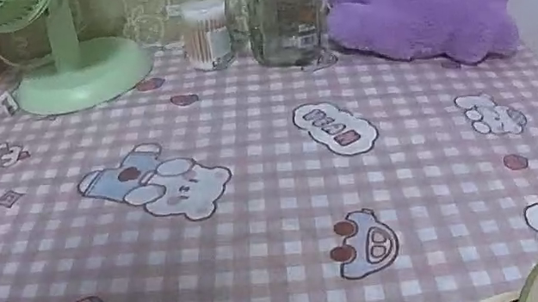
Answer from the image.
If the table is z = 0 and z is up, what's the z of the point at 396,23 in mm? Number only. 46
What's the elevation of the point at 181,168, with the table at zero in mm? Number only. 0
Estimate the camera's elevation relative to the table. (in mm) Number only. 263
